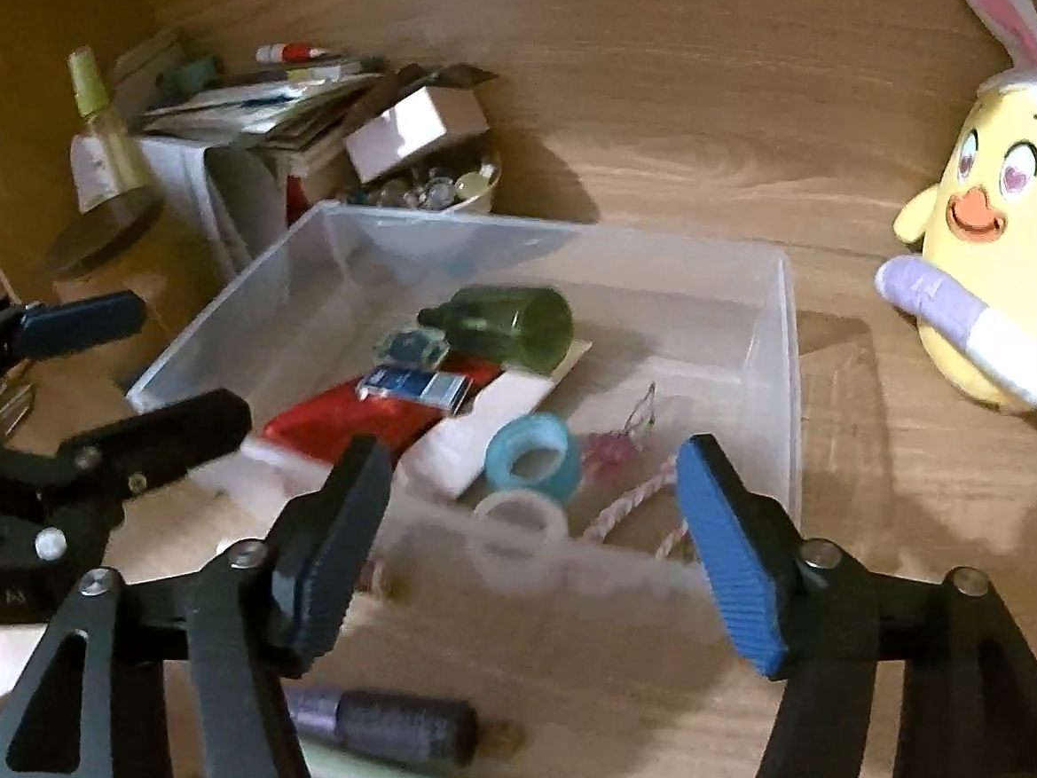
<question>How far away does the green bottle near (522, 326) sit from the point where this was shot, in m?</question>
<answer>About 0.247 meters.</answer>
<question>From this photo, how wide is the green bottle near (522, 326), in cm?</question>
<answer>About 3.7 centimeters.</answer>
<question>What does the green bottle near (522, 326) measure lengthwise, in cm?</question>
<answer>About 7.0 centimeters.</answer>
